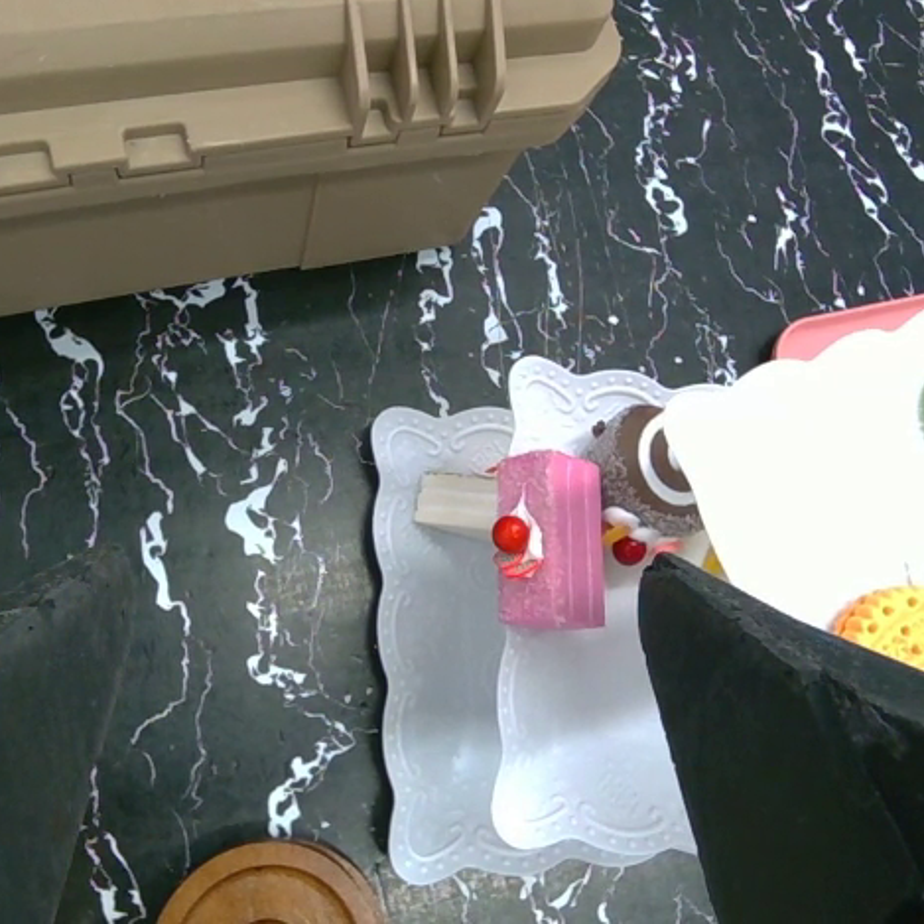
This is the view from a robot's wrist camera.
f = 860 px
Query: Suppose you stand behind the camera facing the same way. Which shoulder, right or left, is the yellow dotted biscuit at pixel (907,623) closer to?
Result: right
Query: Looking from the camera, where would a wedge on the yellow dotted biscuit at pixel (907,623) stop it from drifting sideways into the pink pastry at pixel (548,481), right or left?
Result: left
